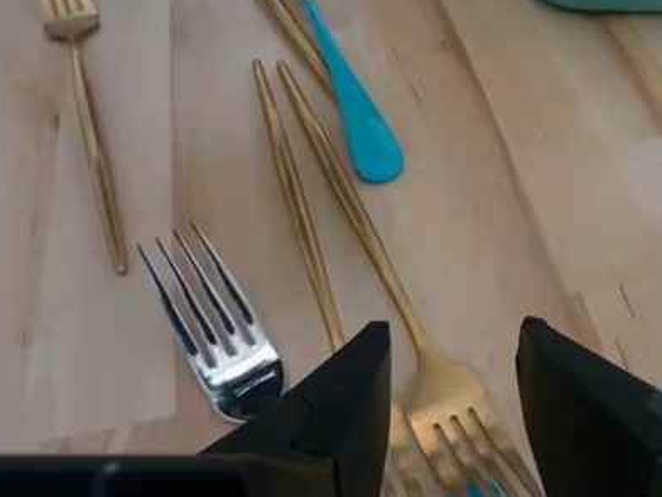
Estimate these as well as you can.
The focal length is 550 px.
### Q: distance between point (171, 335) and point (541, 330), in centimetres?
13.4 cm

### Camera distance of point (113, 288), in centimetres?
20.5 cm

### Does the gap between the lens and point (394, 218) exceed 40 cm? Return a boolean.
false

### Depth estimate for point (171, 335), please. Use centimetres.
19.4 cm

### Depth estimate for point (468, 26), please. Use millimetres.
268 mm

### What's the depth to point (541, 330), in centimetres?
9.7 cm

